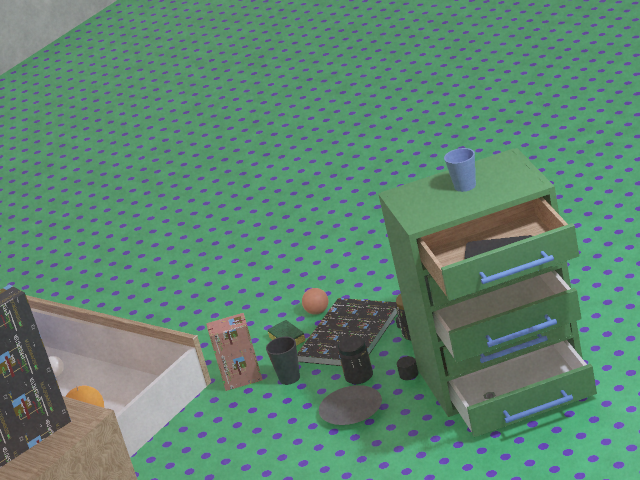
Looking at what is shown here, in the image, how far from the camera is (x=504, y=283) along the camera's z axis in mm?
3483

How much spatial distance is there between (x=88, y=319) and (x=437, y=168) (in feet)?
5.679

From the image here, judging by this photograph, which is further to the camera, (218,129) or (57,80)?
(57,80)

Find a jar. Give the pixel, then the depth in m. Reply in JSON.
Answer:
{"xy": [355, 360], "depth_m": 3.755}

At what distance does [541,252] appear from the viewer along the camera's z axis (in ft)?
10.853

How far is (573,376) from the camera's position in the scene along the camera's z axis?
11.504 ft

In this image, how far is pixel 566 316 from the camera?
346.0cm

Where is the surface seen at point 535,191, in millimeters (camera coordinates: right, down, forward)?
(453, -102, 3424)

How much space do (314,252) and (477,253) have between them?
100.7 centimetres

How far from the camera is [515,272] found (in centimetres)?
327.3

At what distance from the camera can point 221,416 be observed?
12.473 ft

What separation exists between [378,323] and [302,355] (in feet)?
0.671

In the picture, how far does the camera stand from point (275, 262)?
436.2 cm

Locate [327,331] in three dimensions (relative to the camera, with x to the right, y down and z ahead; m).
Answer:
(0.018, 0.223, 3.980)

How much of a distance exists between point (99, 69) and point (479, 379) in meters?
2.584

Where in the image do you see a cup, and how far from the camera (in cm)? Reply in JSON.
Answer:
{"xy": [284, 359], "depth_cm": 380.9}

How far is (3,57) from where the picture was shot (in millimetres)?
5961

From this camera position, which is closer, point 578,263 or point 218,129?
point 578,263

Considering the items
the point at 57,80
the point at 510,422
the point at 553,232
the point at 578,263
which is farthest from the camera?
the point at 57,80
